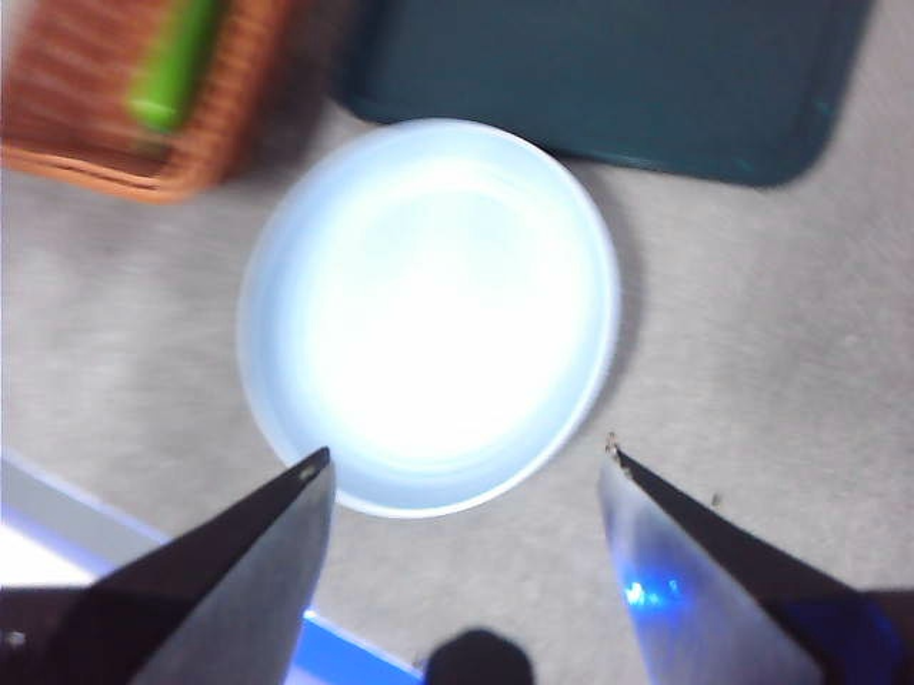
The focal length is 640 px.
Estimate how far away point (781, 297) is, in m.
0.29
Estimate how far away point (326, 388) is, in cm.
35.6
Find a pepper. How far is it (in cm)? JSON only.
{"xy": [176, 64], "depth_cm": 38.0}
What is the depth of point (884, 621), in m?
0.06
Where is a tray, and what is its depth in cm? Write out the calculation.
Position in the image: (614, 79)
Edges: (336, 94), (844, 94)
Apparent size = 844 - 336 = 508 px
True size ≈ 26.3 cm
Distance = focal length * true size / apparent size = 640 * 26.3 / 508 = 33.1 cm
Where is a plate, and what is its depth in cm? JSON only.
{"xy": [430, 316], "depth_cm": 34.2}
